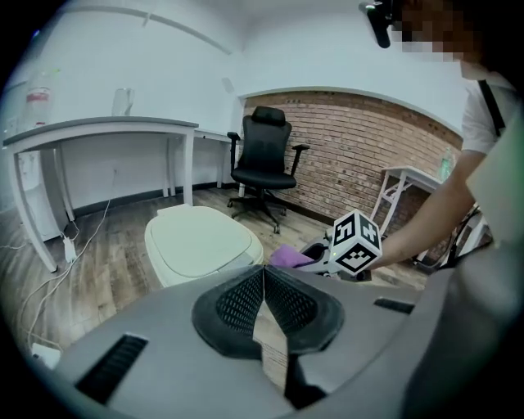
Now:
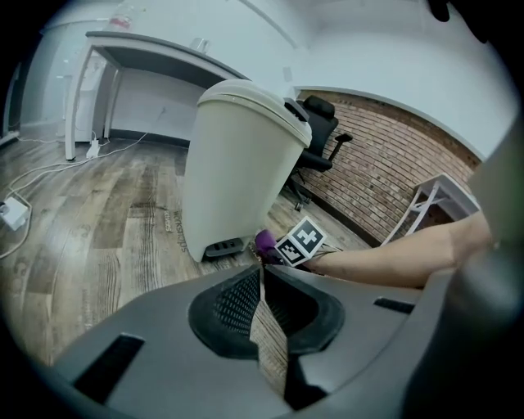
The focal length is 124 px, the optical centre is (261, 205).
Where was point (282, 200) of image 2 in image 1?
[260, 226]
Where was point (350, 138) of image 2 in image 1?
[307, 148]
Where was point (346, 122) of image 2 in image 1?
[299, 122]
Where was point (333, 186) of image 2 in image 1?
[304, 190]
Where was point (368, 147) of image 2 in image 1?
[326, 144]
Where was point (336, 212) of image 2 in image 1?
[313, 213]
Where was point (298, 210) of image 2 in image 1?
[278, 233]
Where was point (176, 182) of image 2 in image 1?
hidden
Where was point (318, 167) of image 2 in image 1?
[282, 187]
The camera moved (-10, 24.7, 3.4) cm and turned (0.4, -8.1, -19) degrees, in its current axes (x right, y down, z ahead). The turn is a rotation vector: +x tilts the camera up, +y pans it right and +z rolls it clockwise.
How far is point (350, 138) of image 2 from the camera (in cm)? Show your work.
Same point in image 1: (307, 148)
Lens distortion: too large to triangulate
Estimated depth ≈ 77.8 cm
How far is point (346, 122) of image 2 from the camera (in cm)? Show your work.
Same point in image 1: (299, 122)
Lens distortion: too large to triangulate
Estimated depth ≈ 109.6 cm
